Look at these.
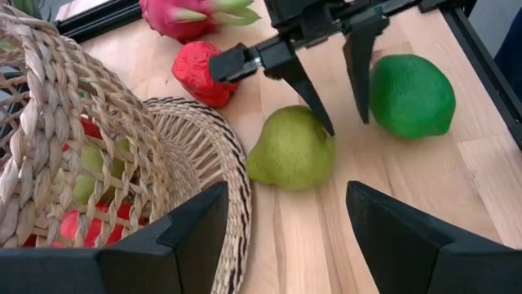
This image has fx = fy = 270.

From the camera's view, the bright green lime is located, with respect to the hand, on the right.
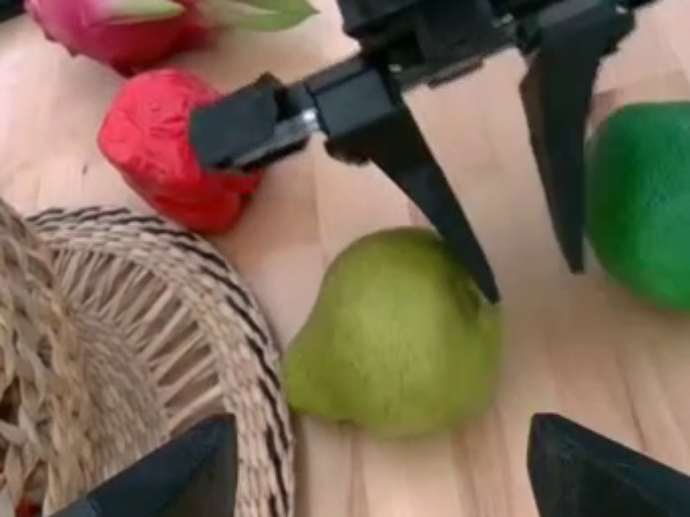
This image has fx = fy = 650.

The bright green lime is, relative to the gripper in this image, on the right.
